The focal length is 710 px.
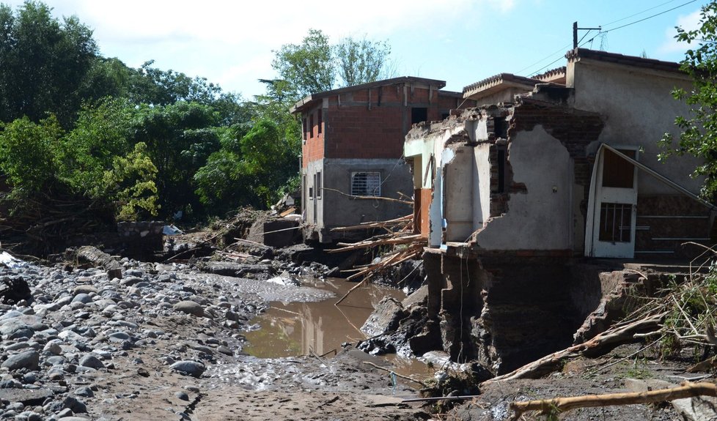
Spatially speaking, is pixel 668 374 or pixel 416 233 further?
pixel 416 233

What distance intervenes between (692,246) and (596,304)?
2487 millimetres

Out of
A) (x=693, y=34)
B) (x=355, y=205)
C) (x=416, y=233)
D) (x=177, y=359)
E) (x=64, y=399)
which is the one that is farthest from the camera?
(x=355, y=205)

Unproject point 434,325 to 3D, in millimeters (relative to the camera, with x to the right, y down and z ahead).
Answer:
(1471, 2232, 13789)

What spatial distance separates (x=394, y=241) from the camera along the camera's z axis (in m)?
15.0

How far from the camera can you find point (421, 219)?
15336mm

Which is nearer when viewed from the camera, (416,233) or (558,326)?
(558,326)

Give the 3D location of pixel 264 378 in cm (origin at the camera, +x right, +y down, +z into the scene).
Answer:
(-148, 263, 1115)

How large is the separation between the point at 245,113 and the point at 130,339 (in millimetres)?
39918

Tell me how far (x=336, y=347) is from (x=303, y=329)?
2.21 meters

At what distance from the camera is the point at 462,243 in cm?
1221

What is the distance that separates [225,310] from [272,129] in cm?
1938

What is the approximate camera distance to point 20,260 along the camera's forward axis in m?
21.6

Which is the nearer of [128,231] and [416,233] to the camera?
[416,233]

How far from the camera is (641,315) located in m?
9.20

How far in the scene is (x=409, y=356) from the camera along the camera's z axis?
13367mm

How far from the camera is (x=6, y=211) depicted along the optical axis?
25531 mm

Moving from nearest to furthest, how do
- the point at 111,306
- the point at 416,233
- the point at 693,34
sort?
the point at 693,34
the point at 111,306
the point at 416,233

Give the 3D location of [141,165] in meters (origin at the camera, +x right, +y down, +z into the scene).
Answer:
(-8.58, -1.77, 28.08)

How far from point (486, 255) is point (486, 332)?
134 cm

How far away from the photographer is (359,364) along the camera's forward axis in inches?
481

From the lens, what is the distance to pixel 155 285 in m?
17.4

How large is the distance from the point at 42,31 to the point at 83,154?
48.7ft
